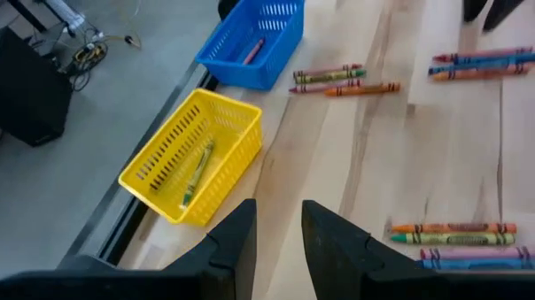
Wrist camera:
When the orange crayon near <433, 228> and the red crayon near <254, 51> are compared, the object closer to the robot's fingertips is the orange crayon.
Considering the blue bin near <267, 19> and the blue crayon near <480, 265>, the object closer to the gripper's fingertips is the blue crayon.
